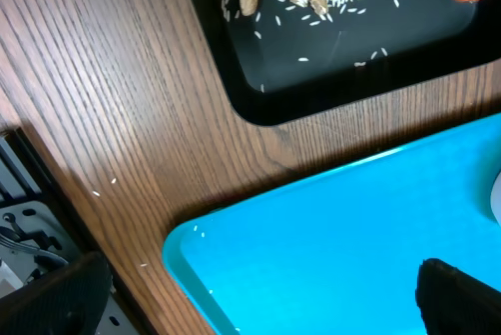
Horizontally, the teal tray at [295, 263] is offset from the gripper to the right.
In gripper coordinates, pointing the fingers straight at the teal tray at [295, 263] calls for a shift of 3.2cm right and 17.2cm down.
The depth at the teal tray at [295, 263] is 33.1cm.
